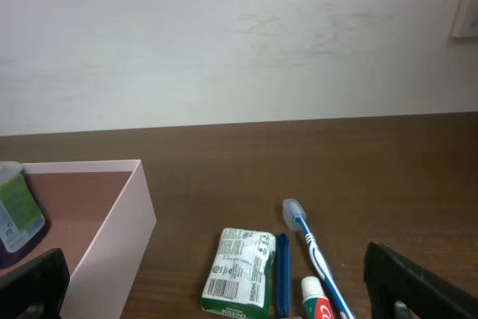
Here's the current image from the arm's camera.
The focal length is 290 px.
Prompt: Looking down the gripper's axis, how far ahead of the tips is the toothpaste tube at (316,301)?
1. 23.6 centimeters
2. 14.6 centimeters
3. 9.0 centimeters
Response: 3

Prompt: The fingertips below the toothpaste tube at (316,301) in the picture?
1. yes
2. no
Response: 2

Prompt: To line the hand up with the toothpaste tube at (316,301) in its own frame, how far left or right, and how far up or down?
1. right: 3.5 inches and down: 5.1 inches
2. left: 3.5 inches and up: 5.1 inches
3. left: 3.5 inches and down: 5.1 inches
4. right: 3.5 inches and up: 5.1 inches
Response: 1

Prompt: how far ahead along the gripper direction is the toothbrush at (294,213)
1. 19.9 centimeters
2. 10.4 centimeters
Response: 1

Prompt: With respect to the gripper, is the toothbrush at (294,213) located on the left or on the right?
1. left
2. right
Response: 2

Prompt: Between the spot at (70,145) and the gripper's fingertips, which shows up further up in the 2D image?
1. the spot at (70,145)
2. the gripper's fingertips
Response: 1

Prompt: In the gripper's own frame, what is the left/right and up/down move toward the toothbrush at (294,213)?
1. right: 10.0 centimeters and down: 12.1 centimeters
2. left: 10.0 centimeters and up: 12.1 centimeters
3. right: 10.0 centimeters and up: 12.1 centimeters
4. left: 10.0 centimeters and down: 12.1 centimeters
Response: 1

